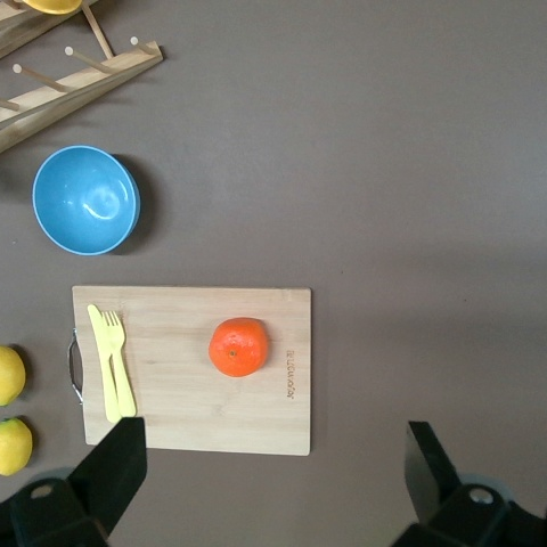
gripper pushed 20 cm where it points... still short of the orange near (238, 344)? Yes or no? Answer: yes
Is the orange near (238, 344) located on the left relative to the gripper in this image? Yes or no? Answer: yes
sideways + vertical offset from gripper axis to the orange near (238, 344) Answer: 7.1 cm left / 5.2 cm down
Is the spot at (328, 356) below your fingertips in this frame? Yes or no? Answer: no
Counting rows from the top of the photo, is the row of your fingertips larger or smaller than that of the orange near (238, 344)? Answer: larger
